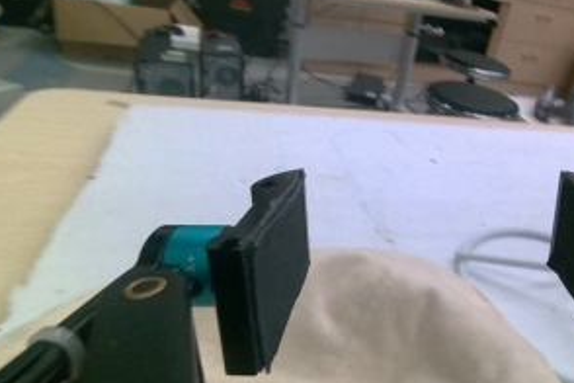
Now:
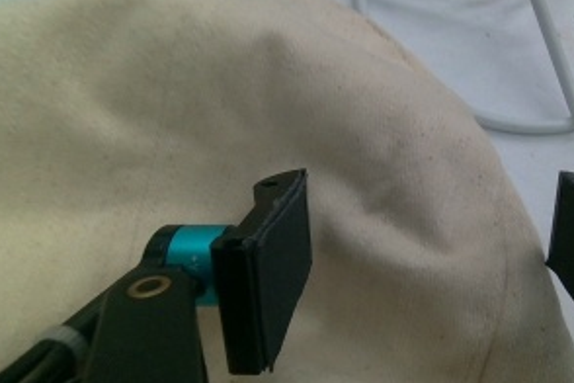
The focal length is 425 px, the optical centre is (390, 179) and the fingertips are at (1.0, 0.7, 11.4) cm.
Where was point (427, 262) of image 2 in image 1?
out of view
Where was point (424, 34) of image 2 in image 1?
[506, 302]
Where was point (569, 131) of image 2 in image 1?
out of view
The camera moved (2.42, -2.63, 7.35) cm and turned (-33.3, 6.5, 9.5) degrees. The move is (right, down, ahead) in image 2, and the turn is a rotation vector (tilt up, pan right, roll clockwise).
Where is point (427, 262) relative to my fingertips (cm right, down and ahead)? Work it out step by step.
Match in image 1: out of view, so can't triangulate
Estimated depth ≈ 8.8 cm
Right of the camera = (x - centre x) * depth / focal length = (427 - 390) * 8.8 / 425 = 0.8 cm
Down from the camera = (y - centre y) * depth / focal length = (262 - 179) * 8.8 / 425 = 1.7 cm
From the fingertips = (right, down, depth) - fingertips = (0.8, 1.7, 8.8) - (1.0, 0.7, 11.4) = (-0.2, 1.0, -2.6) cm
Between the fingers? maybe
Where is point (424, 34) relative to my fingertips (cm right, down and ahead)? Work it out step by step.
Match in image 1: (506, 302)
Lens distortion: small
Without the rotation = (506, 302) rotated by (33.3, -6.5, -9.5) degrees = (453, 32)
Parallax in x = 453 - 424 = 29 px
Pixels from centre = 453 - 390 = 63 px
Depth = (focal length * move right - pixels from centre * move ahead) / parallax = (425 * 2.42 - 63 * 7.35) / 29 = (1028.5 - 463.05) / 29 = 565.45 / 29 = 19.5 cm
Right of the camera = (x - centre x) * depth / focal length = (424 - 390) * 19.5 / 425 = 1.6 cm
Down from the camera = (y - centre y) * depth / focal length = (34 - 179) * 19.5 / 425 = -6.7 cm
From the fingertips = (right, down, depth) - fingertips = (1.6, -6.7, 19.5) - (1.0, 0.7, 11.4) = (0.6, -7.4, 8.1) cm
Between the fingers? no
